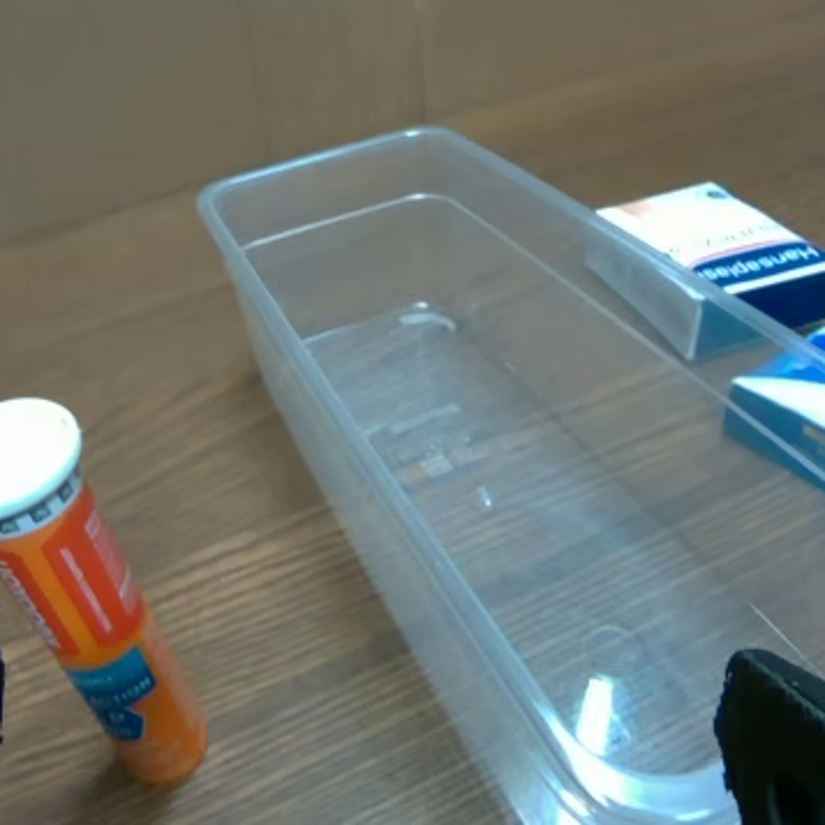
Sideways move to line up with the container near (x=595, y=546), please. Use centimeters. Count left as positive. -9.1
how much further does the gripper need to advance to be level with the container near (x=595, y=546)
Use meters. 0.166
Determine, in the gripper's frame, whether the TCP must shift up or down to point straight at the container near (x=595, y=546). down
